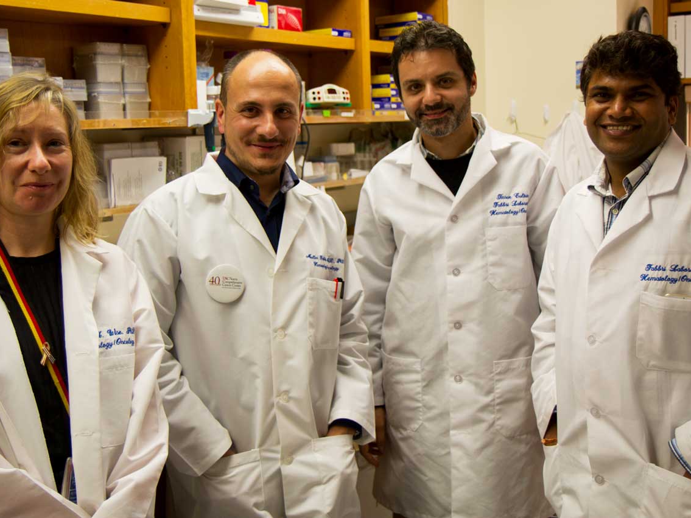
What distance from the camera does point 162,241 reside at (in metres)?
1.65

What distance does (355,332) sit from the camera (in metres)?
1.88

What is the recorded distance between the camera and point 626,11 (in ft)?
13.3

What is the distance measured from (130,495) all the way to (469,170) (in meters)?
1.15

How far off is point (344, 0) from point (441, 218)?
1724 mm

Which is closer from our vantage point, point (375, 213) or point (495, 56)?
point (375, 213)

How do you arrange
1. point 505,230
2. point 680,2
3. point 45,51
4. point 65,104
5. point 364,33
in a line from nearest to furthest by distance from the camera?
point 65,104, point 505,230, point 45,51, point 364,33, point 680,2

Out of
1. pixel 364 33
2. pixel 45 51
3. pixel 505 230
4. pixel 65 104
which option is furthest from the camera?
pixel 364 33

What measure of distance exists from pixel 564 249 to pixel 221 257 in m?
0.76

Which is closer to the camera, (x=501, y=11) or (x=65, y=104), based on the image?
(x=65, y=104)

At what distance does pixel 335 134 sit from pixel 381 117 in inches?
13.7

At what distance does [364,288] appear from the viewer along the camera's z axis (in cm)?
208

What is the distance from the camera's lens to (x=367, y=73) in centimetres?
334

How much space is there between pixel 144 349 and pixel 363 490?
4.38 feet

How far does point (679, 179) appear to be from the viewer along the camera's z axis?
1.54m

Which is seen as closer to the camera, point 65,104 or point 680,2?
point 65,104

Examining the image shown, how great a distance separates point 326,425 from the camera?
1.75m

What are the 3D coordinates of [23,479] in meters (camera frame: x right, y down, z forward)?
(-0.51, 0.35, 1.21)

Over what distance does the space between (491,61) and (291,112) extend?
116 inches

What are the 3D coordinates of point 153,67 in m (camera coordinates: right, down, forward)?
(-0.65, -0.64, 2.59)

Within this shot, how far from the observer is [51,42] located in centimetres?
250

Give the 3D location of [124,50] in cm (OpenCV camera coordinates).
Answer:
(-72, -68, 251)

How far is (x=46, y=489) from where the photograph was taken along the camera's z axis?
1233 mm
